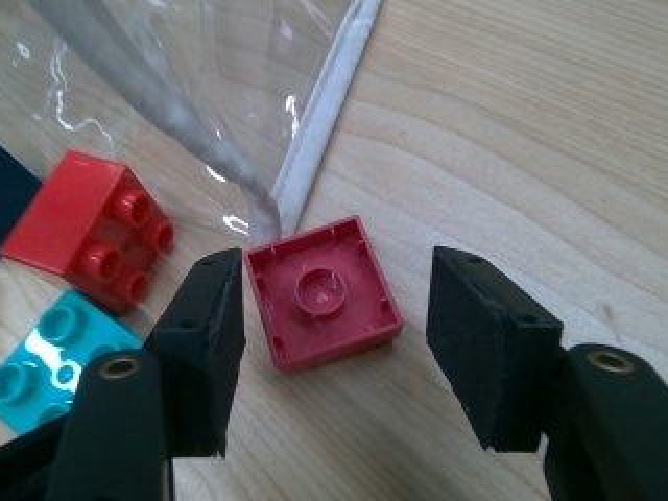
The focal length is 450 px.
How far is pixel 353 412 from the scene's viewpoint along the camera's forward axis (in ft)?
0.367

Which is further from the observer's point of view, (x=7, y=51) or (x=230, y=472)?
(x=7, y=51)

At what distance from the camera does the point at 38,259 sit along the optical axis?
0.327ft

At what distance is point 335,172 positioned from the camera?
14.1cm

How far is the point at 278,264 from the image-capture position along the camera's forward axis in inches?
4.69

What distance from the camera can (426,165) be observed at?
0.141 meters

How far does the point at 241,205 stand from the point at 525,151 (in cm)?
8.8

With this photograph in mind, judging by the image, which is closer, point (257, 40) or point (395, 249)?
point (395, 249)

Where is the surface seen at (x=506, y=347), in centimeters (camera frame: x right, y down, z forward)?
(2.5, 1.4, 6.9)

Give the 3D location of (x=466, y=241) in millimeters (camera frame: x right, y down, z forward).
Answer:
(37, -3, 130)

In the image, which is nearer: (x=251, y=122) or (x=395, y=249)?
(x=395, y=249)

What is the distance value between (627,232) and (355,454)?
9.4 centimetres

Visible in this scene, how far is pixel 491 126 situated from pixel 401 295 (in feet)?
0.208

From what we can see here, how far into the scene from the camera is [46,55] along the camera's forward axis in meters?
0.171

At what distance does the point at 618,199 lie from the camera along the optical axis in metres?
0.133

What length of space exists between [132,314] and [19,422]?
0.038 meters

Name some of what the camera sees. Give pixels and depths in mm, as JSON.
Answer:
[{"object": "dark red block", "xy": [324, 291], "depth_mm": 116}, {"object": "red studded block", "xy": [92, 226], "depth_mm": 103}]

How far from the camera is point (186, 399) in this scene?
6.7 centimetres
